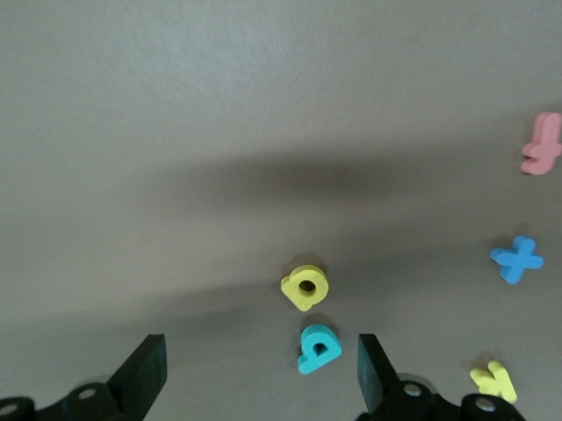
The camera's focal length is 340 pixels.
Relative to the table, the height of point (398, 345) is 0.0 centimetres.
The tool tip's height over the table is 4.8 centimetres.
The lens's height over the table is 18.7 centimetres.
